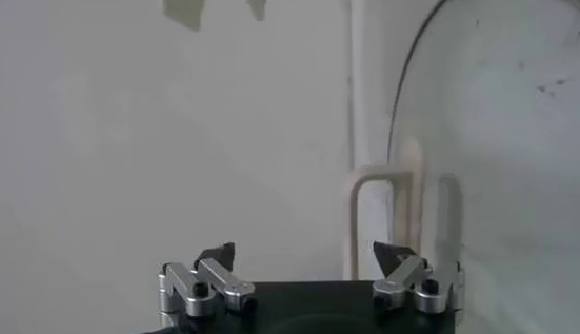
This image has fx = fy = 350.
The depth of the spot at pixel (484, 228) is 7.4 in.
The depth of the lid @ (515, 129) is 6.3 in.
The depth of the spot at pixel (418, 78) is 10.7 in.
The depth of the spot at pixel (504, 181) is 6.7 in.
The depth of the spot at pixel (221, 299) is 6.3 in.
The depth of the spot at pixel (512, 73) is 6.3 in.
